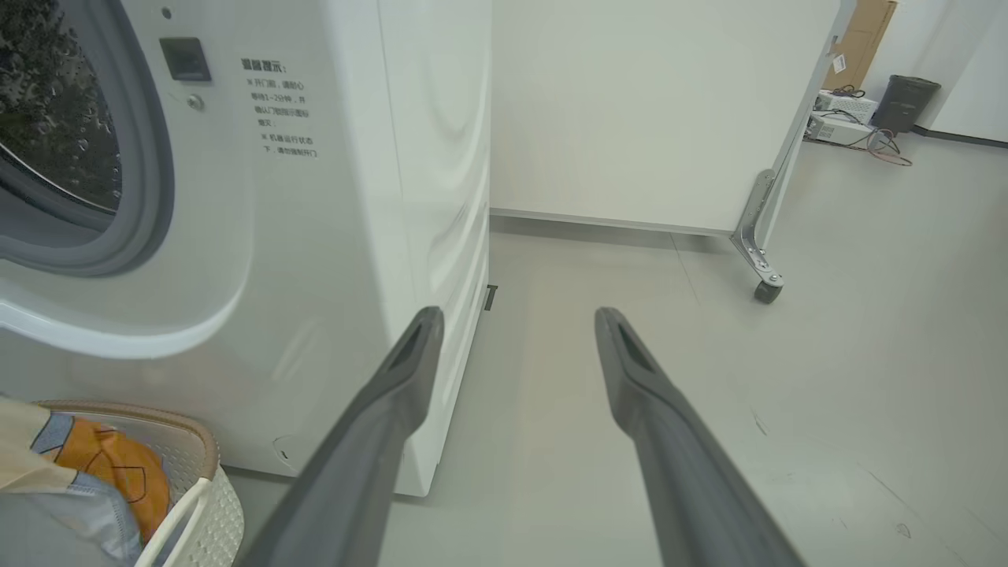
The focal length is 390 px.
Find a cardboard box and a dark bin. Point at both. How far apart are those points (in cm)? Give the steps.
Cardboard box: at (855, 50), depth ~ 207.5 cm
Dark bin: at (911, 91), depth ~ 194.6 cm
Difference across the image ~ 36.4 cm
Depth difference = 207.5 - 194.6 = 12.9 cm
Distance = sqrt(difference across the image**2 + depth difference**2) = sqrt(36.4**2 + 12.9**2) = 38.6 cm
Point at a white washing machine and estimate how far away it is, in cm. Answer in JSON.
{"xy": [246, 138], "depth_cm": 19.8}
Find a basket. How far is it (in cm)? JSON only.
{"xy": [205, 510], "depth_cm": 32.7}
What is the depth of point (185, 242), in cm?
26.9
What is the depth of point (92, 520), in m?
0.31
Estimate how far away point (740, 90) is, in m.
0.70
